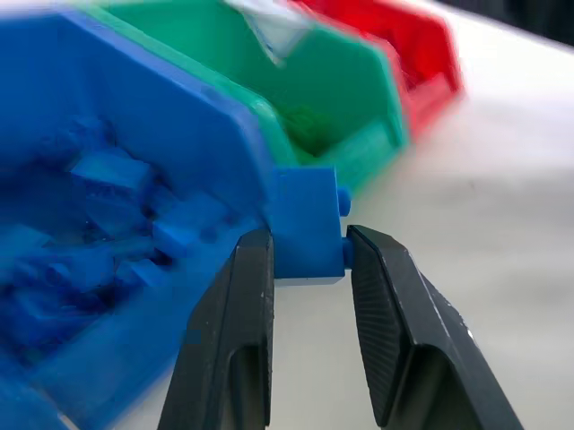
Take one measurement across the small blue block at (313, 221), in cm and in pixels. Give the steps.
Physical span ≈ 1.9 cm
Edges: (270, 225), (339, 220)
Apparent span = √((339 - 270)² + (225 - 220)²) = 69 px
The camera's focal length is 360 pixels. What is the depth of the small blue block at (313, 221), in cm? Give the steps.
Depth = focal length · physical span / apparent span = 360 · 1.9 / 69 = 9.9 cm
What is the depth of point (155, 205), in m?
0.186
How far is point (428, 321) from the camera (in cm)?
6.0
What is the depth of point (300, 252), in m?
0.094
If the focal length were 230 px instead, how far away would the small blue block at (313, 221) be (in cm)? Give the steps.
Depth = focal length · physical span / apparent span = 230 · 1.9 / 69 = 6.3 cm
